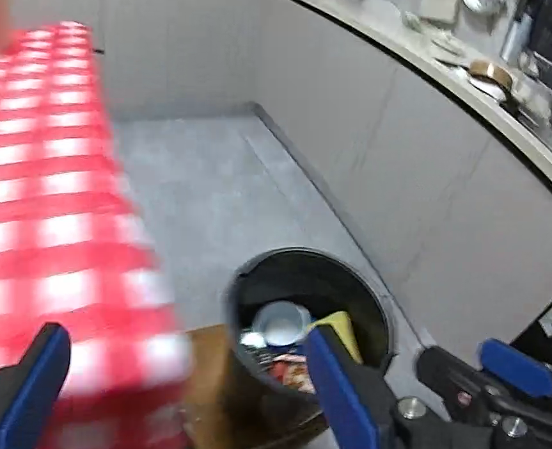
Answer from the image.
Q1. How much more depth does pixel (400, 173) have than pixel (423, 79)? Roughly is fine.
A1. 190 millimeters.

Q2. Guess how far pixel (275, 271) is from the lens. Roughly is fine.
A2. 589 millimeters.

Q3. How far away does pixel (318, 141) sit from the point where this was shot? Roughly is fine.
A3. 1766 millimeters.

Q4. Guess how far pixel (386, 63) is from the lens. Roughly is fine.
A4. 1280 millimeters.

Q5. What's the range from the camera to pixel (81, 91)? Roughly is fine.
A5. 416 millimeters.

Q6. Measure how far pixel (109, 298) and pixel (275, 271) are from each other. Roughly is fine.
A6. 374 millimeters.

